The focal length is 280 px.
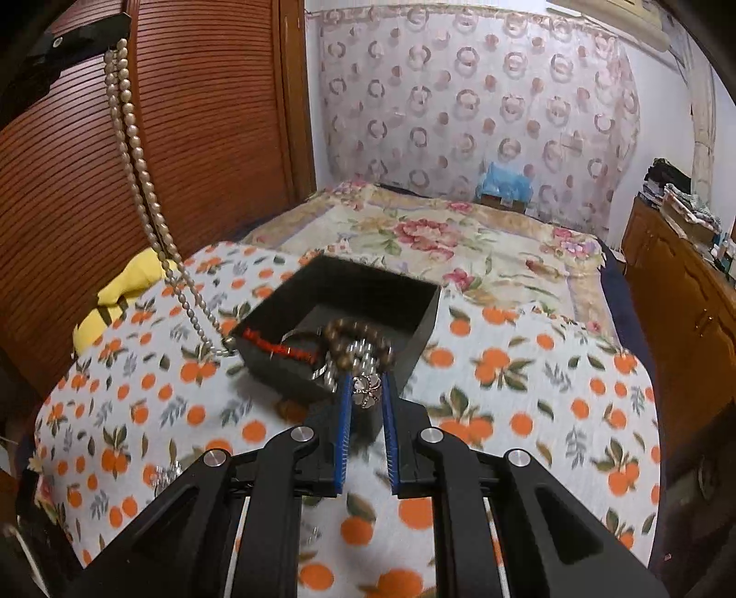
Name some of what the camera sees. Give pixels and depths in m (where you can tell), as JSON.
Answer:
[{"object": "orange-print cloth", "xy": [529, 368], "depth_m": 0.230}, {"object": "open black square box", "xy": [410, 331]}, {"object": "ribbed brown wardrobe door", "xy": [184, 138], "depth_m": 0.677}, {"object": "silver flower-shaped charm", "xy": [367, 390], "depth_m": 0.130}]

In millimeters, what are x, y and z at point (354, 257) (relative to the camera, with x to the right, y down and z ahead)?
(-35, -159, 839)

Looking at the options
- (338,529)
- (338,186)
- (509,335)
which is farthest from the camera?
(338,186)

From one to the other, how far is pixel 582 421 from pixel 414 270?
0.700 meters

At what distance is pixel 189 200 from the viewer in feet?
2.617

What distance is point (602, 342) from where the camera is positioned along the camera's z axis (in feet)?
0.781

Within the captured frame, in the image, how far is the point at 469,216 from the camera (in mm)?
1151

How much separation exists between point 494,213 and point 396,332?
114.6 cm

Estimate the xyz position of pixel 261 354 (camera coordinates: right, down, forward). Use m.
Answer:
(-0.073, 0.031, 0.187)

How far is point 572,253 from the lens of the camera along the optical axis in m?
0.938

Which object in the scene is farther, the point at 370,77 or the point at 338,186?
the point at 370,77

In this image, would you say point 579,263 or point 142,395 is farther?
point 579,263

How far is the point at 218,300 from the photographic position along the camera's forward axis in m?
0.326

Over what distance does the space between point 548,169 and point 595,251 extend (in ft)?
2.832

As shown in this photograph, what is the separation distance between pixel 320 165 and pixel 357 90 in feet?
2.369

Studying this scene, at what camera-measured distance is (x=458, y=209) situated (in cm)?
120.3

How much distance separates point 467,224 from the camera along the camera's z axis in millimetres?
1114

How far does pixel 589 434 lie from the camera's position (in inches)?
6.69
